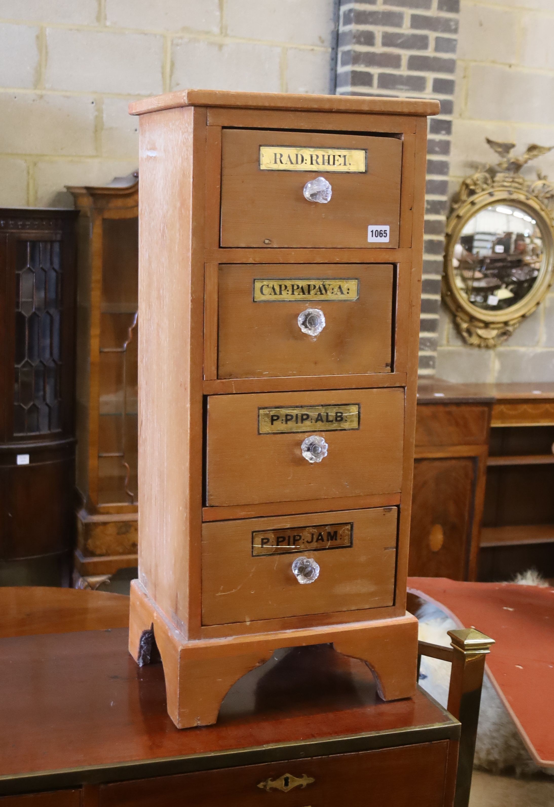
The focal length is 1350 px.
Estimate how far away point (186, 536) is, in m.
1.869
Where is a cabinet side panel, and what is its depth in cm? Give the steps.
Position in the image: (167, 358)
Edges: (167, 111), (175, 624)
Span in pixels = √((175 − 167)² + (624 − 111)²) = 513 px
Actual span ≈ 73.4 cm
Distance from the camera = focal length × actual span / span in pixels = 1350 × 73.4 / 513 = 193.2 cm
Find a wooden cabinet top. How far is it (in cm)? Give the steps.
Position in the image: (286, 102)
Edges: (129, 104), (439, 106)
Span in pixels = √((439 − 129)² + (106 − 104)²) = 310 px
Actual span ≈ 41.7 cm
Distance from the camera = focal length × actual span / span in pixels = 1350 × 41.7 / 310 = 181.6 cm
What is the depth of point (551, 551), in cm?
469.1
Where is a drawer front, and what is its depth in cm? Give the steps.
Position in the image: (289, 428)
Edges: (208, 454), (401, 437)
Span in pixels = √((401 − 208)² + (454 − 437)²) = 194 px
Actual span ≈ 27.3 cm
Distance from the camera = focal length × actual span / span in pixels = 1350 × 27.3 / 194 = 190.0 cm
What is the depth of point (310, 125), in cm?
183.1
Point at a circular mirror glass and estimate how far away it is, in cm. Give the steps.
Position in the image: (497, 257)
Edges: (481, 309), (516, 203)
Span in pixels = √((516 − 481)² + (309 − 203)²) = 112 px
Actual span ≈ 37.0 cm
Distance from the camera = focal length × actual span / span in pixels = 1350 × 37.0 / 112 = 446.0 cm
